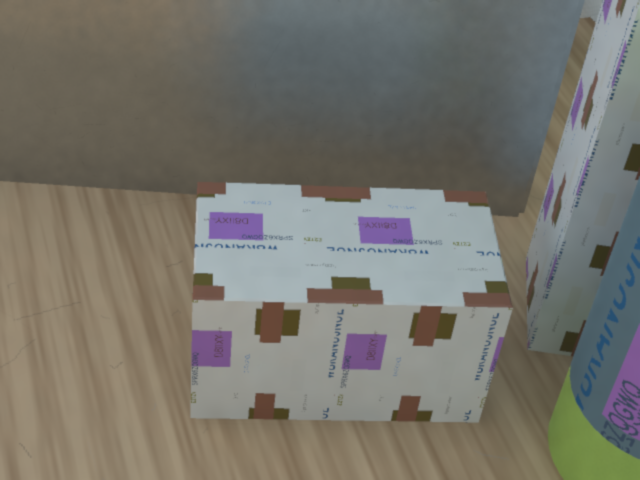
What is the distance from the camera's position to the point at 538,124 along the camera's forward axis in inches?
21.69

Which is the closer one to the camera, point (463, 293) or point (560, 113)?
point (463, 293)

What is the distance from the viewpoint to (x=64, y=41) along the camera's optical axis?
52.0 centimetres

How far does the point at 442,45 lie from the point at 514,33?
3.3 cm

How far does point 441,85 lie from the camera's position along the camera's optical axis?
535 millimetres

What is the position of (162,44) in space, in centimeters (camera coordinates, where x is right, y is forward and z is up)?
(-7.1, 52.1, 8.9)

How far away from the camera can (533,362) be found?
521 millimetres

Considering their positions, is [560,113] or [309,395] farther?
[560,113]

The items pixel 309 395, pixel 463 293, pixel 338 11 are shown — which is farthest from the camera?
pixel 338 11

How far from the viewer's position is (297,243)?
1.499ft

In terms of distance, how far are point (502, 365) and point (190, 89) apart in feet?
0.631

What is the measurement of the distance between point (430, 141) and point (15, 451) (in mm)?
241

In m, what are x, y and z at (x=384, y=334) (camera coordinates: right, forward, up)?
(0.025, 0.450, -0.037)

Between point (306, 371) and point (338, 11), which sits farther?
point (338, 11)

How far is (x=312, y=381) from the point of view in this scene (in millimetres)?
468

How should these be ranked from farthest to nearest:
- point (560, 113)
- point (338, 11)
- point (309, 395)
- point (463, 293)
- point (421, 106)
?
1. point (560, 113)
2. point (421, 106)
3. point (338, 11)
4. point (309, 395)
5. point (463, 293)

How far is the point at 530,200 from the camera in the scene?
0.603 metres

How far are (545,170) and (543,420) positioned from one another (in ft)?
0.565

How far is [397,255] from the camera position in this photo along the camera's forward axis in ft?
1.499

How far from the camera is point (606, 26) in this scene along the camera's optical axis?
0.452 metres

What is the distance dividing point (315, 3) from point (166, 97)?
87 millimetres

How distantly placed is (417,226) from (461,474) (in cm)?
10.4

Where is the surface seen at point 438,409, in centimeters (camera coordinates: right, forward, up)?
(5.0, 48.5, -7.2)
